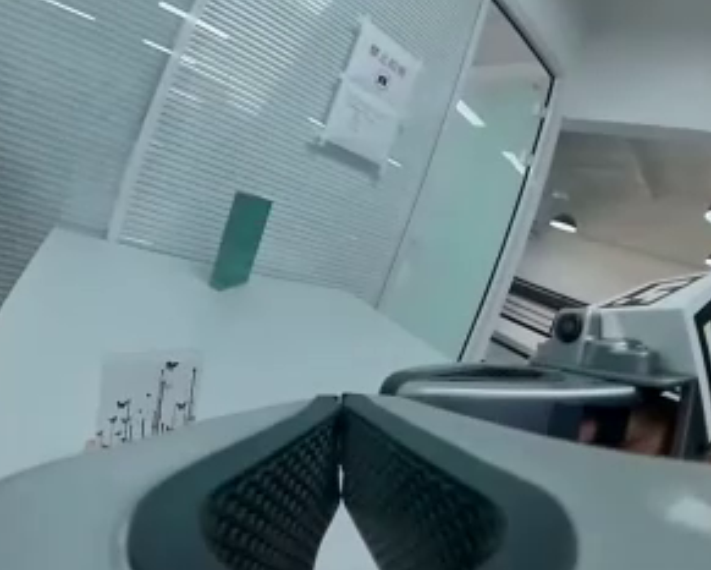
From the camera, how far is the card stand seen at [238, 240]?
Its depth is about 91.5 cm.
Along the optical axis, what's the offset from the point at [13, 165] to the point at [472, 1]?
By about 65.8 cm.
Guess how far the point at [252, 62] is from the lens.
95.0 cm from the camera.
